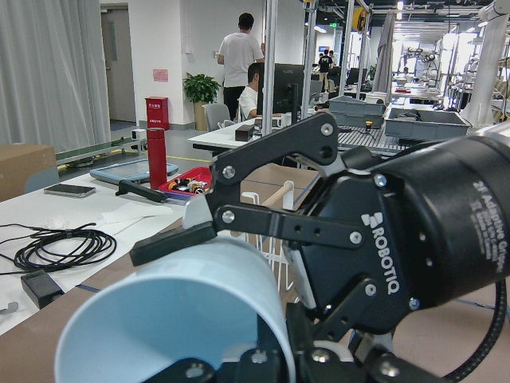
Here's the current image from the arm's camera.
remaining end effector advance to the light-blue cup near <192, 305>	0.03 m
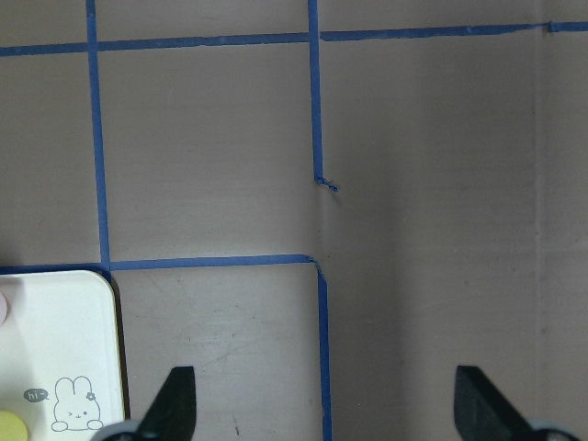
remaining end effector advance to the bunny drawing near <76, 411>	0.30 m
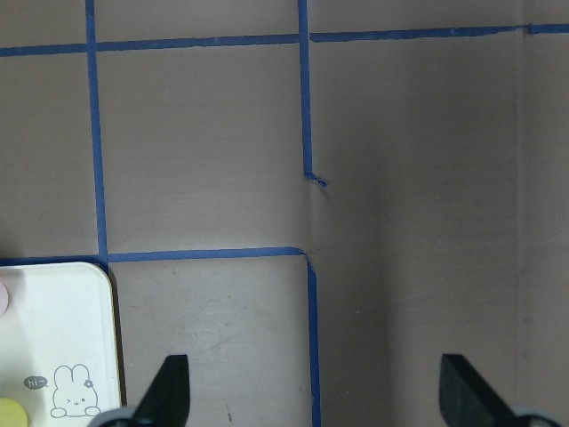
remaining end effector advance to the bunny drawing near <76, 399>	0.30 m
